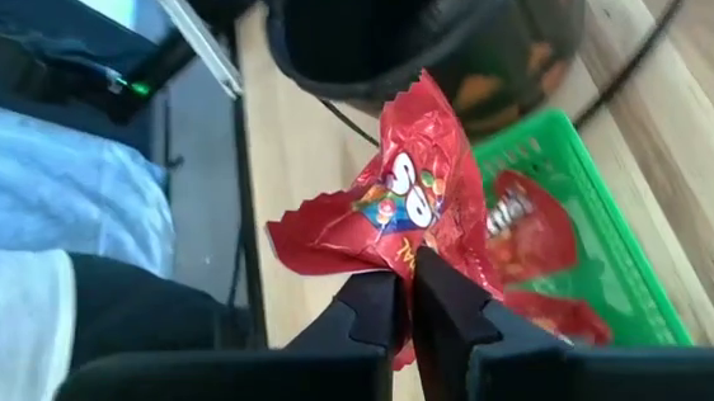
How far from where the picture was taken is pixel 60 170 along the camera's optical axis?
188.0 centimetres

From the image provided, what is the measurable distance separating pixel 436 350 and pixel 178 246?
7.147 ft

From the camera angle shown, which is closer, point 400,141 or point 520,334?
point 520,334

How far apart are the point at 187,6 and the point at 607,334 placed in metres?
0.507

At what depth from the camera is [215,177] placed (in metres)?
1.985

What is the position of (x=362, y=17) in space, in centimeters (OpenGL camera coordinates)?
(0.5, 14.2, -31.5)

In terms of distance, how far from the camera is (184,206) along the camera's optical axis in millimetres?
2095

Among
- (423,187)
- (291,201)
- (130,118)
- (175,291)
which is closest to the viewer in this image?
(423,187)

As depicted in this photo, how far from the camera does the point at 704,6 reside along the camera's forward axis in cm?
23.0

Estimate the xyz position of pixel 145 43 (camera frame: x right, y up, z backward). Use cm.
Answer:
(-33.1, 24.6, -64.6)

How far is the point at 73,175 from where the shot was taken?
75.30 inches

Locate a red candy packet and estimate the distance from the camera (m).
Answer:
(399, 193), 0.099 m

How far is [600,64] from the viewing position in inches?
10.14

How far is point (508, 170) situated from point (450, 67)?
0.092m

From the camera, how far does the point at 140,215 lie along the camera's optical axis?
2.071 meters

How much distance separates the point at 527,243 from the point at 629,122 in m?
0.096

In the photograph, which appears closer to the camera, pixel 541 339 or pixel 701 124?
pixel 541 339

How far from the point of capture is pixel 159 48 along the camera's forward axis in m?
0.617
